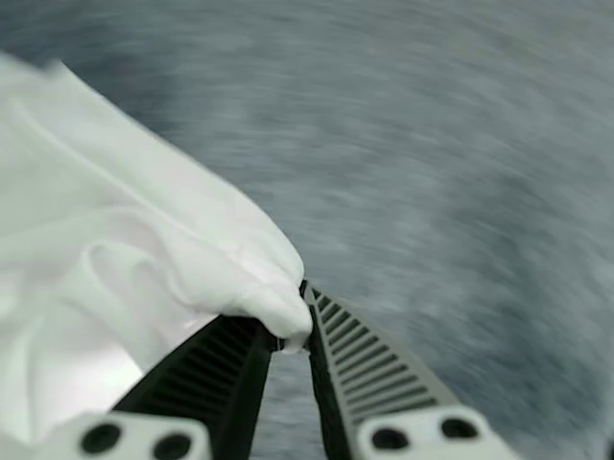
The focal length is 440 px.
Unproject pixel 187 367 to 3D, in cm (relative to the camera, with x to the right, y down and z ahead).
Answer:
(-2.4, 3.1, 9.5)

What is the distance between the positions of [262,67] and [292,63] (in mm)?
12

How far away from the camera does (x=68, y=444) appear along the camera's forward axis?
6.9 centimetres

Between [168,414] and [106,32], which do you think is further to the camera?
[106,32]

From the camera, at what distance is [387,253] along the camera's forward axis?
0.617 ft

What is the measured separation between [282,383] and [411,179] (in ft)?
0.353

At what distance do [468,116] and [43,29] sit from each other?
0.166 m

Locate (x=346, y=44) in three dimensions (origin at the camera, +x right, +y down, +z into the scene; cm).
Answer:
(1.8, -7.0, 16.8)

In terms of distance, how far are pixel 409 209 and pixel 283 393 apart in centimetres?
10.1

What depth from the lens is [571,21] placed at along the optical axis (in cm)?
17.0

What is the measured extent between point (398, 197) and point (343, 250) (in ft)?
0.105

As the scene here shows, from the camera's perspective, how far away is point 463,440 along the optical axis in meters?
0.073

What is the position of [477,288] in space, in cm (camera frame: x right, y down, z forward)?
(7.9, 2.8, 19.6)

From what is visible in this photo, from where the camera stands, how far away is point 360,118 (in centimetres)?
17.4

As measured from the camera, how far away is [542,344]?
205mm

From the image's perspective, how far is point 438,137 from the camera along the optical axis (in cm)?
17.8

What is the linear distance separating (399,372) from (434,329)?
115 mm

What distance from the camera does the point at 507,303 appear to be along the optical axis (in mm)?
199

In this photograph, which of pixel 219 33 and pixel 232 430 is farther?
pixel 219 33

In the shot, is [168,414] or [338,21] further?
[338,21]

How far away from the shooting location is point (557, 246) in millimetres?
193
